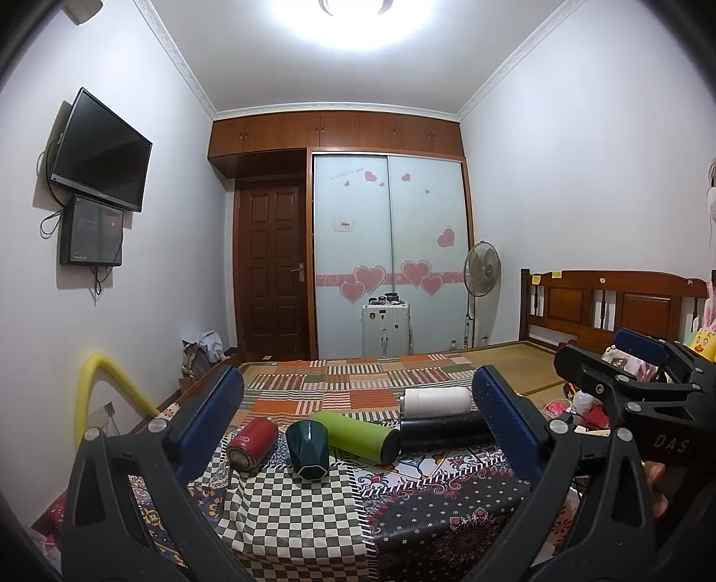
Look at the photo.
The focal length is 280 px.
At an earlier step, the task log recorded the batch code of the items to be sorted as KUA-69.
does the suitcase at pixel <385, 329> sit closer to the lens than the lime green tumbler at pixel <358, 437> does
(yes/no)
no

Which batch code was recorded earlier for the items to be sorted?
KUA-69

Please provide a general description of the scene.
The image shows a bedroom with white walls, viewed from above a bed spread with patterned fabric. Several cylindrical objects and a faceted dark green vessel lie on the bed between dark gripper parts. A wardrobe, a wooden door, a standing fan and a wall-mounted screen are visible around the room.

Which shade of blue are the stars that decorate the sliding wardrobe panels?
They are pink hearts, not blue stars.

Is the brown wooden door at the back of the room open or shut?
The brown wooden door is shut.

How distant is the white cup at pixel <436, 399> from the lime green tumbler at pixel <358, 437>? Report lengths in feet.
around 0.6 feet

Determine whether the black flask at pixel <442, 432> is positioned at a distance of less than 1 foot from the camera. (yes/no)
no

